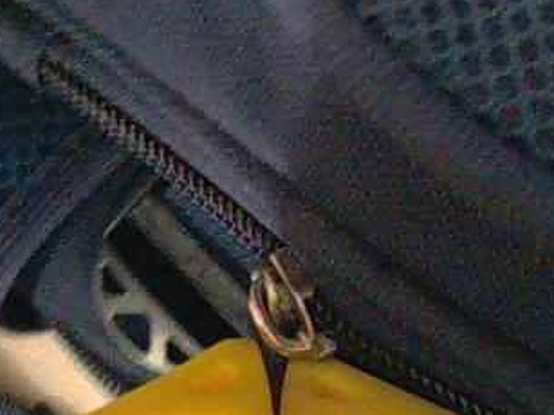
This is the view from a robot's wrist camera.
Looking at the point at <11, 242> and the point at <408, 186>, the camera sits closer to the point at <408, 186>.
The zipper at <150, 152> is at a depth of 0.089 metres.
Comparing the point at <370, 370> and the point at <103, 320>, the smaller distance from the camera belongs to the point at <370, 370>.
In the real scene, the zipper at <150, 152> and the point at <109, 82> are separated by 0.011 metres, point to point.
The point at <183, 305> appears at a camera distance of 0.102 metres.
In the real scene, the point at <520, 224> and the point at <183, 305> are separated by 0.050 metres, point to point.
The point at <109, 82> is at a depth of 0.089 metres.
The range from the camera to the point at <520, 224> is 0.071 metres.
